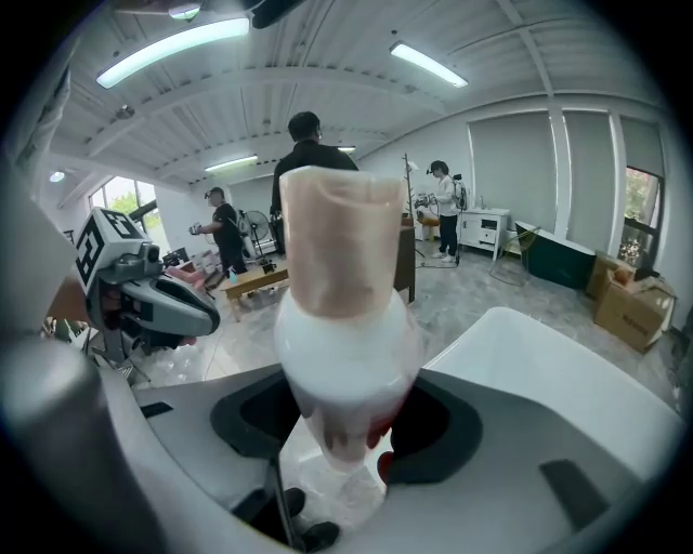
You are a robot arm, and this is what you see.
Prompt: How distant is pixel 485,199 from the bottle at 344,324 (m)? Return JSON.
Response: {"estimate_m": 3.93}

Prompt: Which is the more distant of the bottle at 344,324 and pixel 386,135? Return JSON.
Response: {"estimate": "pixel 386,135"}

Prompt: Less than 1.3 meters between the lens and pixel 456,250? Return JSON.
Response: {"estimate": false}

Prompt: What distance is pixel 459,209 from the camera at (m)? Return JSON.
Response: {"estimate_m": 2.05}

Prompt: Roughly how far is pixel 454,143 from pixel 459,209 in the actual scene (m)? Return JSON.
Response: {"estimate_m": 1.90}

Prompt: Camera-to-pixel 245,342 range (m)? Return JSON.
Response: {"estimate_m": 1.45}

